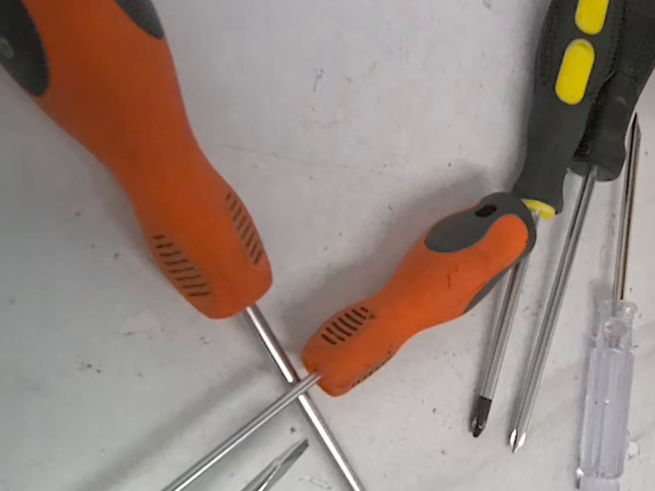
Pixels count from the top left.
> Check the photo: how much farther is the point at [491, 129] than the point at [148, 10]? I need it in cm.
7.7 cm
> Check the photo: how much farther is the point at [562, 2] than the point at [53, 203]? I need it in cm.
6.2 cm
> Check the photo: how much farther is the point at [424, 179] than the point at [76, 335]? I need it in cm.
4.9 cm
